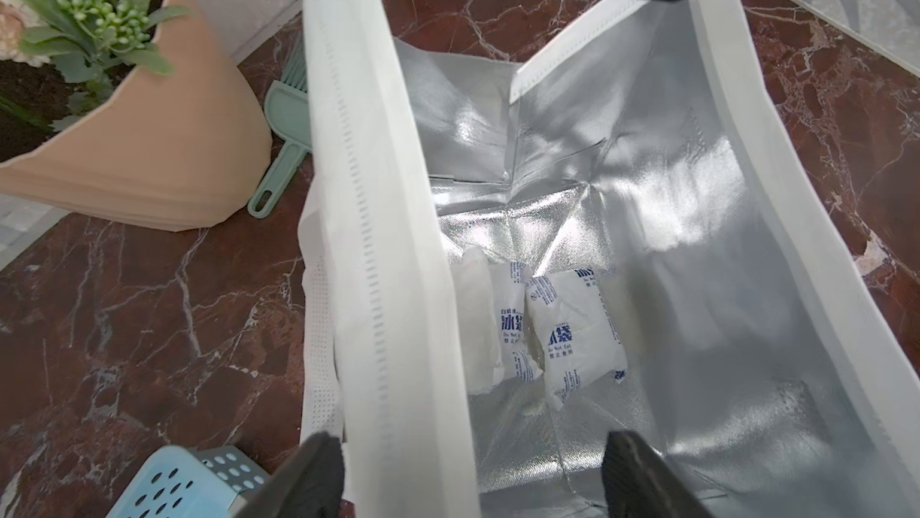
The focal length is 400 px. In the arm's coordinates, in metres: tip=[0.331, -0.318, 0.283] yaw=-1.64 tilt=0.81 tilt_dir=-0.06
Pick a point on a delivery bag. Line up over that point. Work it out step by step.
Delivery bag: pixel (385, 241)
Going straight down, the gripper lands at: (473, 452)
Gap right in the image ≈ -0.024 m
Gap up in the image ≈ 0.049 m
Image right, in the arm's axes = (cos(yaw), sin(yaw)) = (cos(-1.64), sin(-1.64)) = (-0.069, -0.998)
Image up, in the arm's axes = (-sin(yaw), cos(yaw)) = (0.998, -0.069)
Move = gap right × image right + gap up × image up = -0.024 × (-0.069, -0.998) + 0.049 × (0.998, -0.069) = (0.051, 0.021) m
Target = tip + move = (0.331, -0.318) + (0.051, 0.021) = (0.382, -0.297) m
Distance to move = √(0.051² + 0.021²) = 0.055 m
Lined up before moving (within 0.02 m)? 0.055 ≥ 0.02, so no
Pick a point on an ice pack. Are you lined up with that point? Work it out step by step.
Ice pack: pixel (579, 333)
Going straight down, the gripper lands at: (473, 452)
Gap right in the image ≈ 0.085 m
Gap up in the image ≈ 0.048 m
Image right, in the arm's axes = (cos(yaw), sin(yaw)) = (cos(-1.64), sin(-1.64)) = (-0.069, -0.998)
Image up, in the arm's axes = (-sin(yaw), cos(yaw)) = (0.998, -0.069)
Move = gap right × image right + gap up × image up = 0.085 × (-0.069, -0.998) + 0.048 × (0.998, -0.069) = (0.042, -0.088) m
Target = tip + move = (0.331, -0.318) + (0.042, -0.088) = (0.373, -0.406) m
Distance to move = √(0.042² + (-0.088)²) = 0.098 m
Lined up (within 0.02 m)? 0.098 ≥ 0.02, so no
